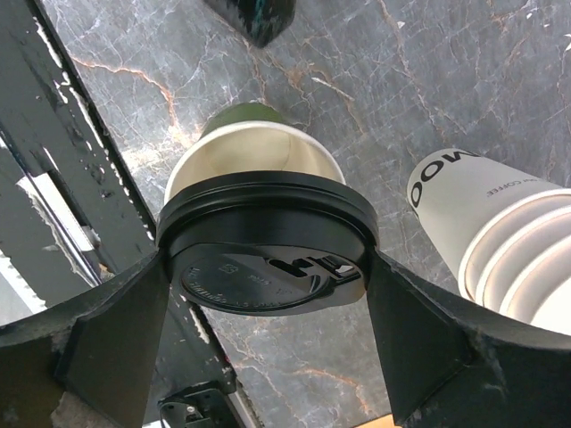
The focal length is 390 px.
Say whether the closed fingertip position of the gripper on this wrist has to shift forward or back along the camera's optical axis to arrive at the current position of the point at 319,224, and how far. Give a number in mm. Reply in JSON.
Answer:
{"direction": "back", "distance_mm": 26}

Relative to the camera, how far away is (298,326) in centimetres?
37.5

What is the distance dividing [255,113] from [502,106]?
19.2 cm

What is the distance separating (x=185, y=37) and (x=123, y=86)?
53mm

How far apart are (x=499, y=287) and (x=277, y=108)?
17.8cm

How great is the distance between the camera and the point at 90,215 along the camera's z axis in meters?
0.294

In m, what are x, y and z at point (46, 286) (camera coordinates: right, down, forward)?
(-0.200, 0.061, 0.315)

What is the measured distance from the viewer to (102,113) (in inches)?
10.27

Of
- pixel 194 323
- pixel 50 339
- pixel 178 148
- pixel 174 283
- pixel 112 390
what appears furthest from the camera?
pixel 194 323

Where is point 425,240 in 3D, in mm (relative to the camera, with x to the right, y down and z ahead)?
(123, 23, 345)

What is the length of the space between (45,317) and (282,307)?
0.317ft

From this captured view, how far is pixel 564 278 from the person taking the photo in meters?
0.163

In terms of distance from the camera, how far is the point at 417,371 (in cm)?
9.7

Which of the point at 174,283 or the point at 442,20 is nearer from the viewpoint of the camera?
the point at 174,283

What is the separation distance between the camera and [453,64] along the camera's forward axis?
276 millimetres

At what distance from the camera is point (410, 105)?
0.939 feet

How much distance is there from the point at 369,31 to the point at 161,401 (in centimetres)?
39.2

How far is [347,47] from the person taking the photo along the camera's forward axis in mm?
262

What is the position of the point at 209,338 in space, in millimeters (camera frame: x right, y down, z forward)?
(-74, 120, 370)

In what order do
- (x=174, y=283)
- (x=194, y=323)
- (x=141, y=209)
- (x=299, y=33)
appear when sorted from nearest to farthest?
(x=174, y=283) < (x=299, y=33) < (x=141, y=209) < (x=194, y=323)

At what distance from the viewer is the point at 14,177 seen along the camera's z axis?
0.269 m

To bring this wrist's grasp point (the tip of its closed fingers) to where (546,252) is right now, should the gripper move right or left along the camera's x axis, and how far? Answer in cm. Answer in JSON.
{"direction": "right", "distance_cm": 12.3}

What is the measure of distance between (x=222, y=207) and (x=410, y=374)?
72mm

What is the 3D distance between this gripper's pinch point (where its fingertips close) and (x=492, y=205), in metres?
0.140

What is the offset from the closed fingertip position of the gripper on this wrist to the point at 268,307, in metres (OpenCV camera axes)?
(-0.001, 0.022, 0.014)

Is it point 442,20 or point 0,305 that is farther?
point 0,305

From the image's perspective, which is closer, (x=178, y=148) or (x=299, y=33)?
(x=299, y=33)
